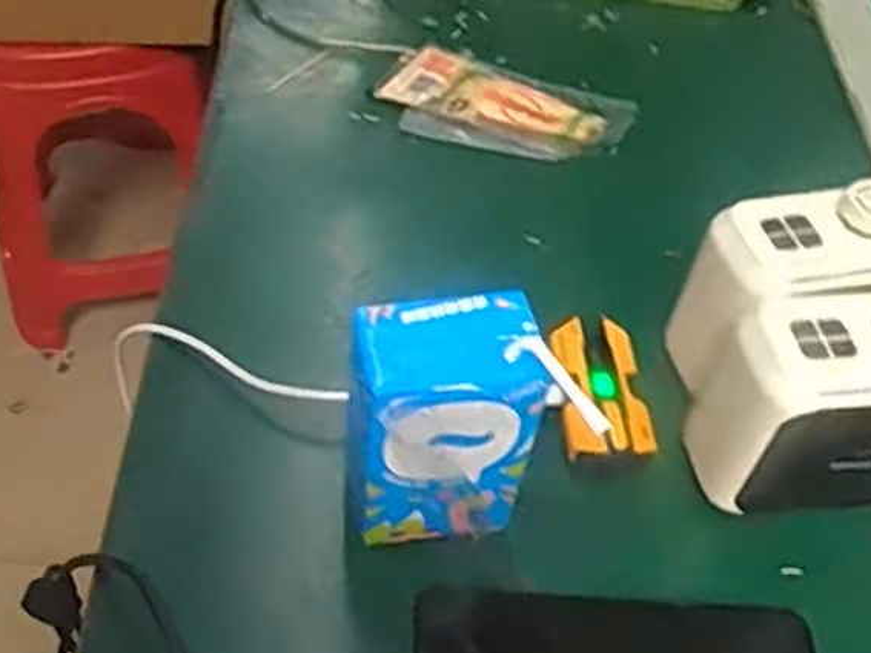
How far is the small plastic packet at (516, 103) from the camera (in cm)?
59.8
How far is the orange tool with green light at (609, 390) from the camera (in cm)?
45.2
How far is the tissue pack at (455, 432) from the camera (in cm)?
39.5
